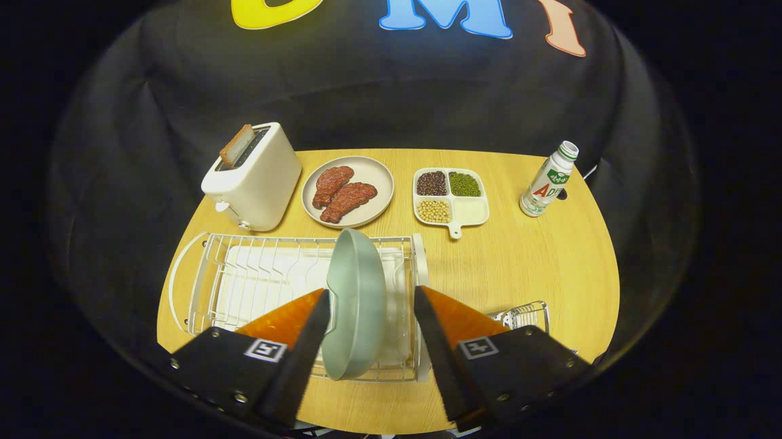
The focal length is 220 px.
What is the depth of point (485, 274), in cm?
33.2
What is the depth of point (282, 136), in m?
0.430
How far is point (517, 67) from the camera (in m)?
0.386
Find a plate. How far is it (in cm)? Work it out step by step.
Pixel: (370, 172)
Endpoints: (302, 203), (394, 180)
Size in pixels = sqrt((394 - 302)**2 + (203 - 180)**2) = 95 px
Actual size ~ 20.2 cm
Depth = focal length * actual size / size in pixels = 220 * 20.2 / 95 = 46.8 cm
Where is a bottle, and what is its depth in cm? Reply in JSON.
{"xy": [554, 173], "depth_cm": 29.4}
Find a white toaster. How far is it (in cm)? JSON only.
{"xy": [249, 189], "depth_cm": 33.7}
